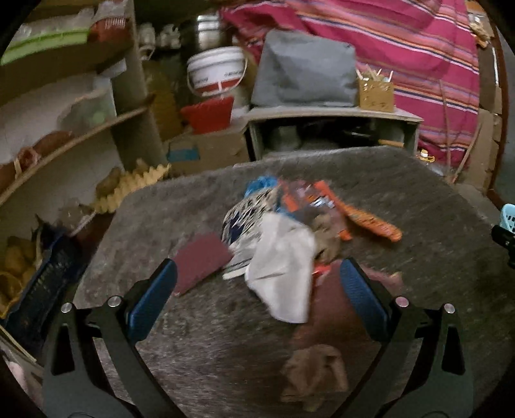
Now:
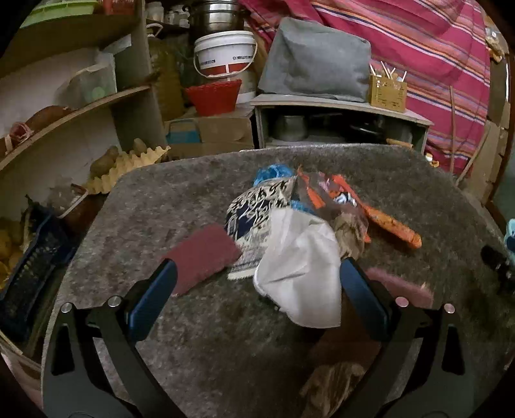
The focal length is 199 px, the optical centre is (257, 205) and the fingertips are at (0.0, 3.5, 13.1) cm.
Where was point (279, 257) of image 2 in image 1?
[264, 258]
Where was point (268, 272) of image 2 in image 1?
[255, 270]
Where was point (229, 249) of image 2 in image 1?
[223, 253]
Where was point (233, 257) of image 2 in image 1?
[227, 259]
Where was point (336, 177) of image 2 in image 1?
[319, 183]
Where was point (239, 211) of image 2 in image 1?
[233, 220]
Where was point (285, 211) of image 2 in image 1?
[265, 217]
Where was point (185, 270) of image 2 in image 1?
[185, 272]
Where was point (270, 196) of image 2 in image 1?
[256, 205]
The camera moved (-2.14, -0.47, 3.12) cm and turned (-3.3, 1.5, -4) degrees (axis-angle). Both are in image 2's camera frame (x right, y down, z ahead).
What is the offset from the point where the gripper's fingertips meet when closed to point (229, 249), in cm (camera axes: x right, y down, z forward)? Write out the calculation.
Same point in image 1: (223, 253)
Lens distortion: too large to triangulate
Estimated depth ≈ 19.2 cm
Right of the camera ≈ -2.7 cm
Down from the camera ≈ 4.4 cm
From the fingertips = (right, down, depth) − fingertips = (-2.7, 4.4, 19.2) − (0.0, 3.5, 13.1) = (-2.7, 0.9, 6.1) cm
Would closing now pinch that exact spot? no
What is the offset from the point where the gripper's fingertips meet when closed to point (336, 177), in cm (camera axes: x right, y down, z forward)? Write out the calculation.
Same point in image 1: (319, 183)
Lens distortion: too large to triangulate
Estimated depth ≈ 24.9 cm
Right of the camera ≈ 10.5 cm
Down from the camera ≈ -3.7 cm
From the fingertips = (right, down, depth) − fingertips = (10.5, -3.7, 24.9) − (0.0, 3.5, 13.1) = (10.5, -7.2, 11.8) cm
Would closing now pinch that exact spot? no
